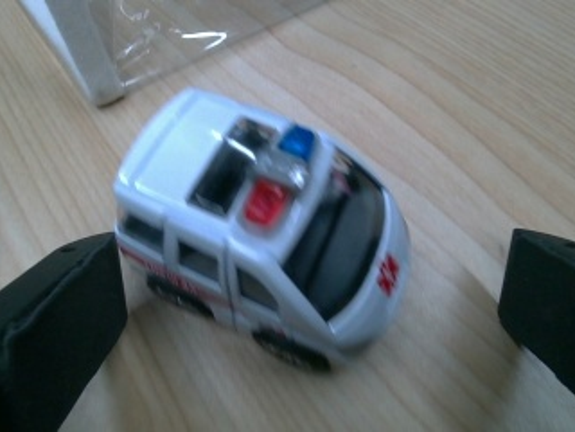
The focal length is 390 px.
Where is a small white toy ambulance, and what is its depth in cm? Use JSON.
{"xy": [261, 229], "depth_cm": 7.8}
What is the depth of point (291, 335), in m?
0.084
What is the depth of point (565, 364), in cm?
6.9
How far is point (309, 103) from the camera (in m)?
0.127
